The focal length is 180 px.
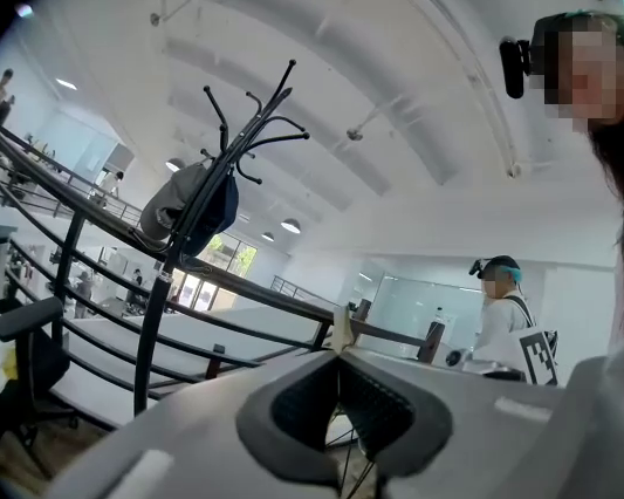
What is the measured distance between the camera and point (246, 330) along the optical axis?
82.4 centimetres

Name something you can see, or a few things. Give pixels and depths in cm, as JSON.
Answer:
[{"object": "coat rack", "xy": [191, 209], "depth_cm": 45.1}]

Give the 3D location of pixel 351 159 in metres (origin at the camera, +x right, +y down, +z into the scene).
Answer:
(0.757, -1.807, 3.308)

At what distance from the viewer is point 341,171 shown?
12.203 ft

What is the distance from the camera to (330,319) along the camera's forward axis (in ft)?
3.251

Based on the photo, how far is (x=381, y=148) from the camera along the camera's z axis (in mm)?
2721

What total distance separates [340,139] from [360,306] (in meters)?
3.101

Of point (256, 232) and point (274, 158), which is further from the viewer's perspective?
point (256, 232)

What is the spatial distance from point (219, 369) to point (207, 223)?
84.63 inches

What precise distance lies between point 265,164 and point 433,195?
3966 mm

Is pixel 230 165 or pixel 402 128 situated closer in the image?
pixel 230 165

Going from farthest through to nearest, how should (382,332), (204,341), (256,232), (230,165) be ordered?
(256,232), (204,341), (382,332), (230,165)

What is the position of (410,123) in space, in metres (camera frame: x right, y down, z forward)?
(1.313, -1.808, 1.993)

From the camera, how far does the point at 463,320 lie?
2.764 metres

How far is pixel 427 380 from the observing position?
5.4 cm

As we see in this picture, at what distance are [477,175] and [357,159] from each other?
2156mm

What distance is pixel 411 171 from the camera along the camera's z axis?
2816mm

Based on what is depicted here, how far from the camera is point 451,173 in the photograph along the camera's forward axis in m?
2.334
